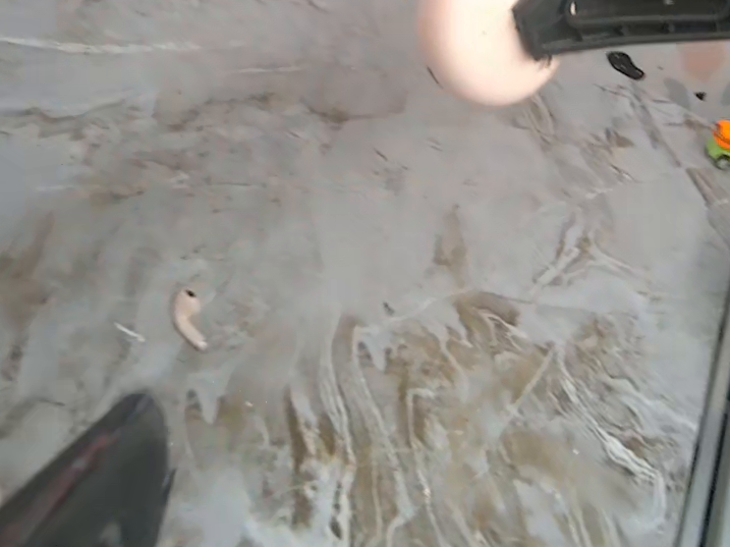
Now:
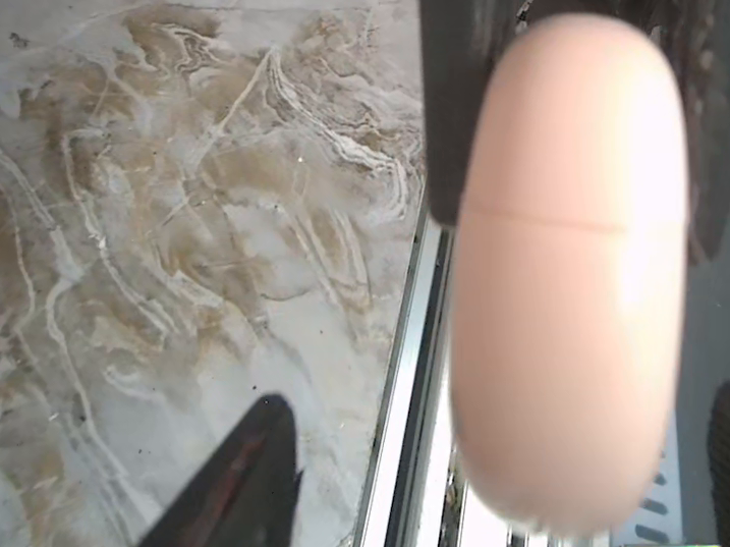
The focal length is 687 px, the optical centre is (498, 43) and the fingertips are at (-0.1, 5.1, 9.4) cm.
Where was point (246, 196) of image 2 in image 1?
[531, 475]
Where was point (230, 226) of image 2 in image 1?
[517, 501]
